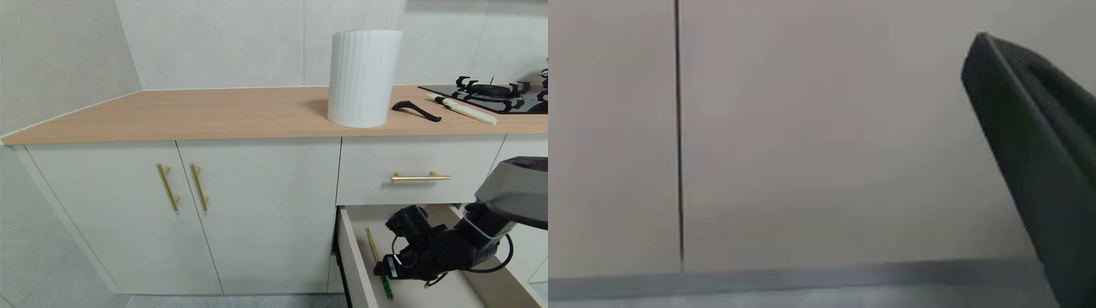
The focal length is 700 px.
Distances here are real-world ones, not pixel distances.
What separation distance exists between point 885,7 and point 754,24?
0.106 meters

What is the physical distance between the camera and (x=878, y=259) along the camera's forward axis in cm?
81.1

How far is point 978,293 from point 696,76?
508 mm

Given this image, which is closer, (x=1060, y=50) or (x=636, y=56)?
(x=636, y=56)

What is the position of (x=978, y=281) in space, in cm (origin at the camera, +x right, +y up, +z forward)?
(18.5, -15.4, 94.1)

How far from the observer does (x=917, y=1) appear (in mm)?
583

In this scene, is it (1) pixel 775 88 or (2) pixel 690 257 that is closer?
(1) pixel 775 88

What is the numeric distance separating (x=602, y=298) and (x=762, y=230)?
0.236 meters

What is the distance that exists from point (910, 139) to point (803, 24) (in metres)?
0.178

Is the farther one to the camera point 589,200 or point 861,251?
point 861,251

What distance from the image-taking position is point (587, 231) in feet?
2.267

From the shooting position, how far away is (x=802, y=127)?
0.652 metres

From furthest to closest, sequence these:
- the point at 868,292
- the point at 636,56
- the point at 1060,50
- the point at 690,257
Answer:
the point at 868,292 → the point at 690,257 → the point at 1060,50 → the point at 636,56

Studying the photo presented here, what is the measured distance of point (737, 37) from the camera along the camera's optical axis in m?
0.568

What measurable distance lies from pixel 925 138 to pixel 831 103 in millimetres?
106

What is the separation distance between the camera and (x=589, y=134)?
0.602 metres

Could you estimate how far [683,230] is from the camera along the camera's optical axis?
0.720 meters

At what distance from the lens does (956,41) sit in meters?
0.620

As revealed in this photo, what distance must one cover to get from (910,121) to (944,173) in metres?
0.086

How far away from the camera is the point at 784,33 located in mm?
575

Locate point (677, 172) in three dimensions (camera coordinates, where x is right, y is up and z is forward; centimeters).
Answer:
(-13.8, -1.8, 65.8)

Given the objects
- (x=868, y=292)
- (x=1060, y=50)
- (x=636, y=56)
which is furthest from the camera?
(x=868, y=292)

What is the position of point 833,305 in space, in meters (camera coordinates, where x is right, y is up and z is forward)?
(0.009, -0.180, 0.882)
